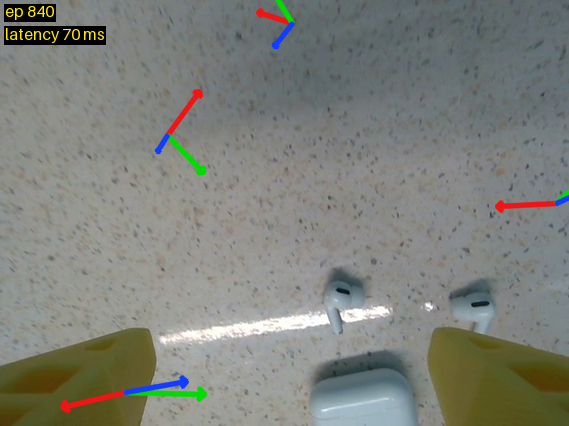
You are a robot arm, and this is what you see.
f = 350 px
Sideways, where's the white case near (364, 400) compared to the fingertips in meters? right 0.043 m
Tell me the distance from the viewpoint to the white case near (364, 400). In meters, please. 0.197 m
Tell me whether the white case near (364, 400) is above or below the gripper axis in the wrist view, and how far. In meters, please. down 0.109 m
